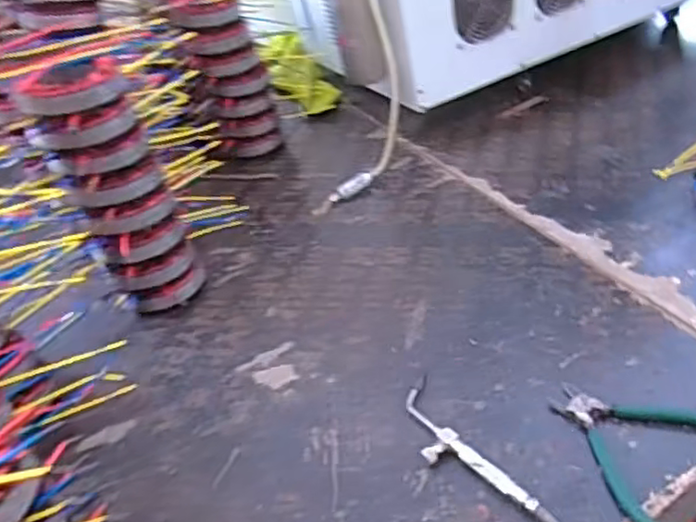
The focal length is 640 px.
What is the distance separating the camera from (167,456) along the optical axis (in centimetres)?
58.7

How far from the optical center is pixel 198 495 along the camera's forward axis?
0.546m

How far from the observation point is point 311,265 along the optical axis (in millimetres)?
775

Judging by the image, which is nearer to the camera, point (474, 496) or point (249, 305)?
point (474, 496)

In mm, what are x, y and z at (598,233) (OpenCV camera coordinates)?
(289, -32, 696)

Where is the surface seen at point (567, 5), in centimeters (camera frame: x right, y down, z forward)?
(35.7, -41.6, 98.6)

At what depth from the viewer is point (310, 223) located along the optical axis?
84.3cm

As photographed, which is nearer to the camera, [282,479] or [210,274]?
[282,479]

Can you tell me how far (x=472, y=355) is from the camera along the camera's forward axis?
23.41 inches

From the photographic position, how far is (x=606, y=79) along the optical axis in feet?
3.403

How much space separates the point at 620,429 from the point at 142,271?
49.6 centimetres

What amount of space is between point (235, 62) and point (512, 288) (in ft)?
1.718

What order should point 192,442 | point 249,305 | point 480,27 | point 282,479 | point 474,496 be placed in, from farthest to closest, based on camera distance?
point 480,27, point 249,305, point 192,442, point 282,479, point 474,496

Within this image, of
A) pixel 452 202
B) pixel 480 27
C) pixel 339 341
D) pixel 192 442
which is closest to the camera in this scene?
pixel 192 442

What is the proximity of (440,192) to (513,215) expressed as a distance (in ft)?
0.373

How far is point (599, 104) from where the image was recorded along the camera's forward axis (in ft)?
3.227

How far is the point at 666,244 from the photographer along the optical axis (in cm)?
65.8

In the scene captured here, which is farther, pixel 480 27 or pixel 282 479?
pixel 480 27

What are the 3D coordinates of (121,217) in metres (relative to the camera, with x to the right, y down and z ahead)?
(-0.206, -0.042, 0.686)

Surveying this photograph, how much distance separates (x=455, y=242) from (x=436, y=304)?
4.34 inches

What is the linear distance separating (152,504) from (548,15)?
0.854 meters

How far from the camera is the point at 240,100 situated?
0.957 m

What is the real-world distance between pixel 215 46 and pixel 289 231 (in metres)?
0.280
